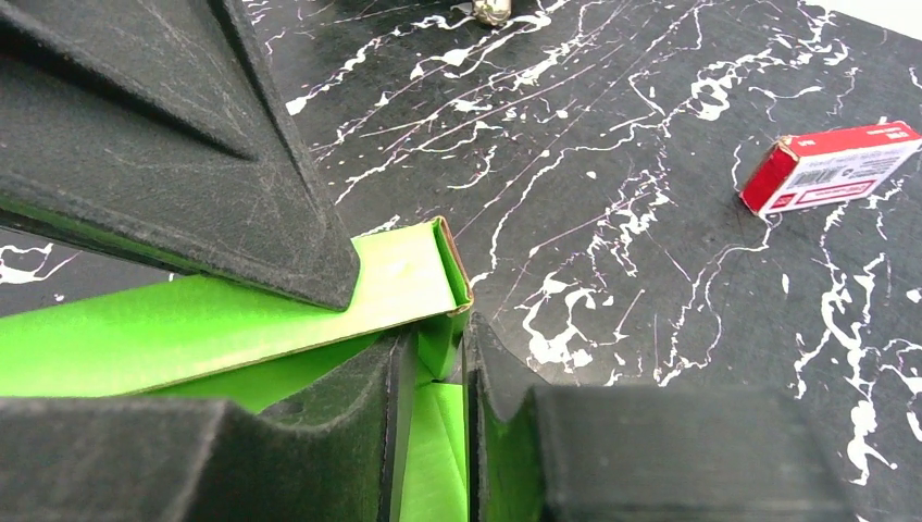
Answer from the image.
How far are you from the box at 824,168? Measure from the fingertips. Roughly is fine.
about 0.20 metres
